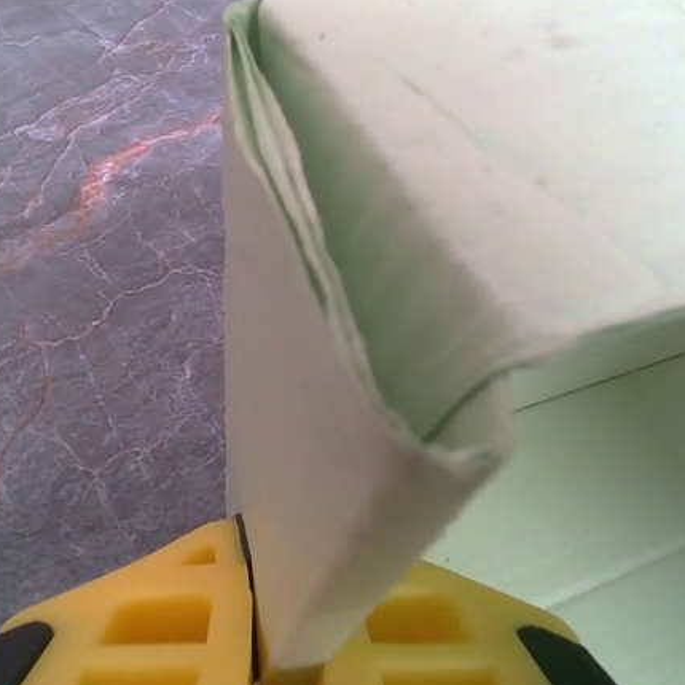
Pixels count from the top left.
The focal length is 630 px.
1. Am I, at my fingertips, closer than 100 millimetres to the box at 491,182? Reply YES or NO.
YES
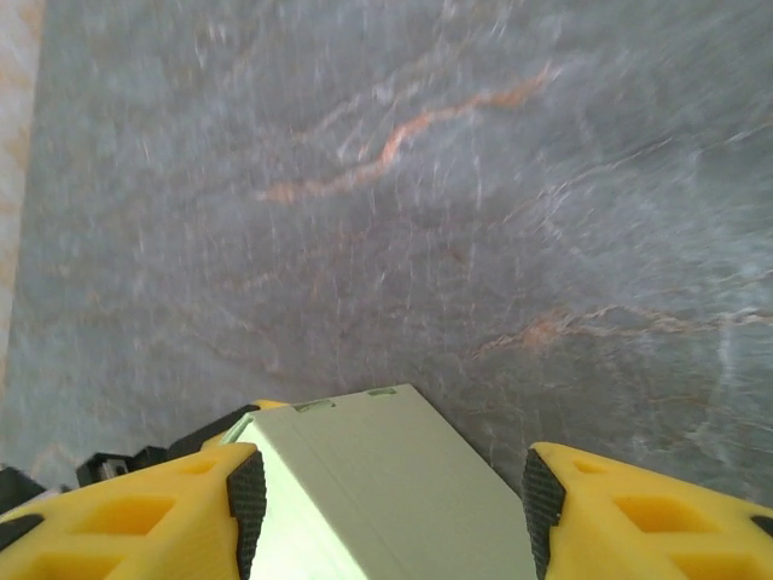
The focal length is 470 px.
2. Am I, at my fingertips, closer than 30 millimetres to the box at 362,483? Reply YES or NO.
NO
